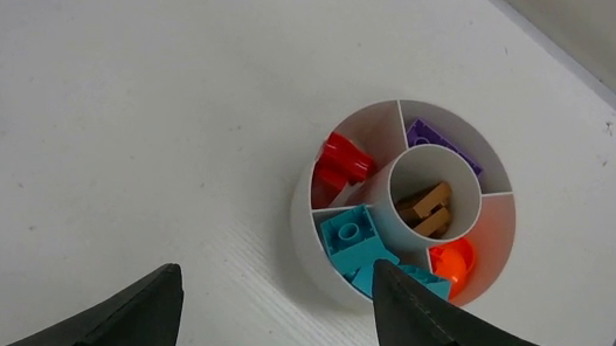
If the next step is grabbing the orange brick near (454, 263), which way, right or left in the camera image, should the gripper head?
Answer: Right.
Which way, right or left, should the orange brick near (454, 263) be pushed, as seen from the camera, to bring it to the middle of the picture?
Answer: Left.
